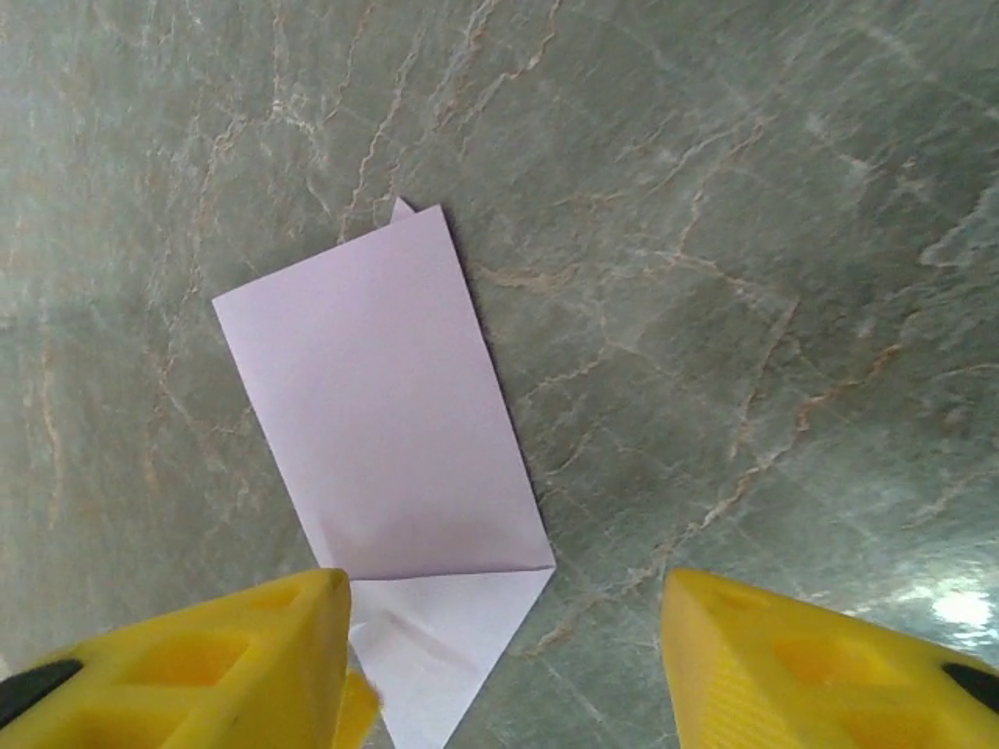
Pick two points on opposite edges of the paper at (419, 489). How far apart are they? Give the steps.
Physical span ≈ 13.9 cm
Opposite edges: (324, 251), (491, 667)
Span in pixels = √((491 − 324)² + (667 − 251)²) = 448 px
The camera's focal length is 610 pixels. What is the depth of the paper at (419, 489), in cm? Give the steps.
Depth = focal length × physical span / span in pixels = 610 × 13.9 / 448 = 18.9 cm
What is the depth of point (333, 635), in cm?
8.5
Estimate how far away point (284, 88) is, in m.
0.17
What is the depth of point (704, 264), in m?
0.12
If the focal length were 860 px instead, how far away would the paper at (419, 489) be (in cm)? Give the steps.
Depth = focal length × physical span / span in pixels = 860 × 13.9 / 448 = 26.7 cm
